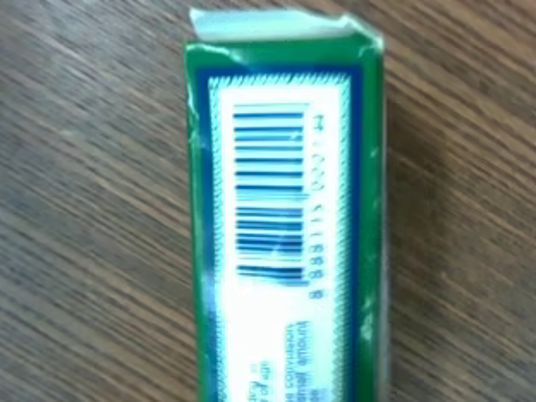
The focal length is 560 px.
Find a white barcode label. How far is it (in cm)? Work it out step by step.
Location: (282, 112)
Opposite edges: (219, 315), (344, 315)
Apparent span = 344 − 219 = 125 px
Actual span ≈ 1.6 cm
Distance = focal length × actual span ÷ apparent span = 560 × 1.6 ÷ 125 = 7.2 cm
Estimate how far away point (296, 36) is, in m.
0.066
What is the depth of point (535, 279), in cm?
10.4
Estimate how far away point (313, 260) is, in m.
0.070
